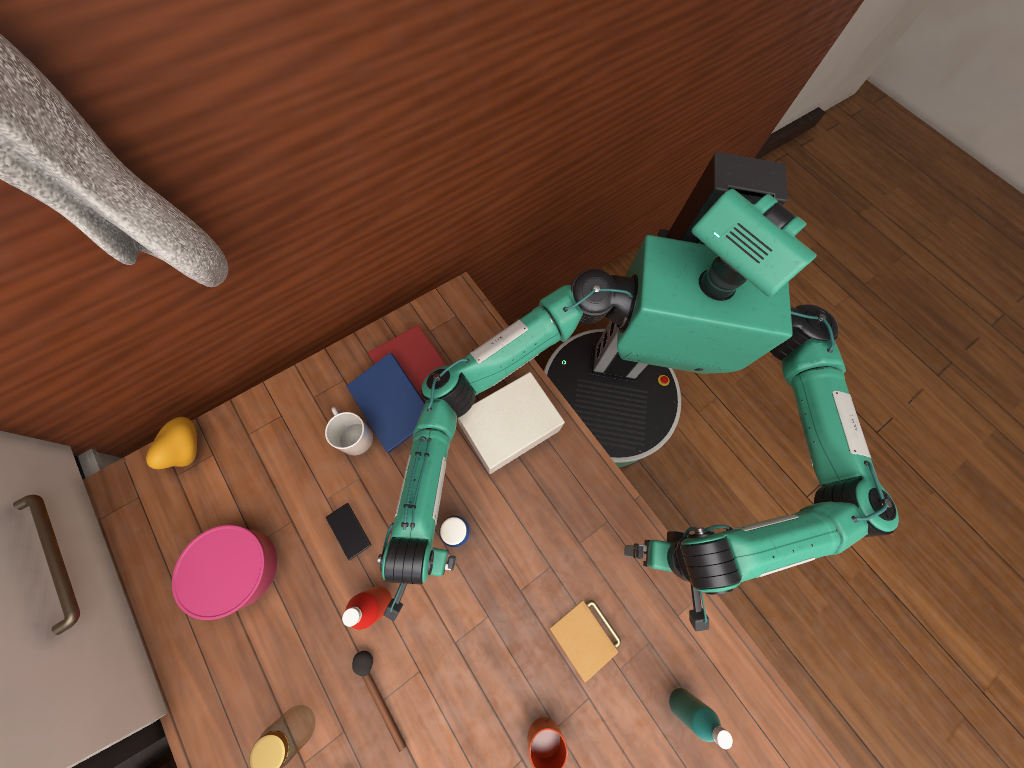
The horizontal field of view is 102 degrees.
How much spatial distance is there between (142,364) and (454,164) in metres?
0.879

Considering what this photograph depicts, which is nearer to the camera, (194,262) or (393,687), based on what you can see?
(194,262)

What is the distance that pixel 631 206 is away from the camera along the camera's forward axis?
5.995ft

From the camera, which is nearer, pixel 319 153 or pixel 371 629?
pixel 319 153

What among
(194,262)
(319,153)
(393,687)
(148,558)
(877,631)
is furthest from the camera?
(877,631)

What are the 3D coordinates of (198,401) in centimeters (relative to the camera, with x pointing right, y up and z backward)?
(-89.1, -5.0, -117.2)

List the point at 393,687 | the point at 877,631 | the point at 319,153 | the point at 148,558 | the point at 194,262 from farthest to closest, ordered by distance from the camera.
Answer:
the point at 877,631
the point at 148,558
the point at 393,687
the point at 319,153
the point at 194,262

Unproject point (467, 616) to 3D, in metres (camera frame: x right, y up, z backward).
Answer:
(-0.102, -0.531, -0.941)

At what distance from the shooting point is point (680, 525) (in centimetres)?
176.4

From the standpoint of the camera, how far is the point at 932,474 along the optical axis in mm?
1906

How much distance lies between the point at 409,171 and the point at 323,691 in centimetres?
116.9

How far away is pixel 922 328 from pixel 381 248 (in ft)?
9.028

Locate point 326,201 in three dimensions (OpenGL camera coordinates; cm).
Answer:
(-40.7, 40.0, -90.4)

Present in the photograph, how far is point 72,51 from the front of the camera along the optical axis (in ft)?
1.705

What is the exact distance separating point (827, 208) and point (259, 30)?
295.8 centimetres

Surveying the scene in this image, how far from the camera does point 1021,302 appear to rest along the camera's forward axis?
2.286m

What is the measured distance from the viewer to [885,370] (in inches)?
82.14

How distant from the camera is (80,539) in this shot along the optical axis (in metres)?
0.900

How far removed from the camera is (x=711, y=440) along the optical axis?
6.252 feet

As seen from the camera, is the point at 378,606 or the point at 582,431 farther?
the point at 582,431

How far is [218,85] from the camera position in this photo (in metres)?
0.633

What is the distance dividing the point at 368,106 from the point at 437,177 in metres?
0.259

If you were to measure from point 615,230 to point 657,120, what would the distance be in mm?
550
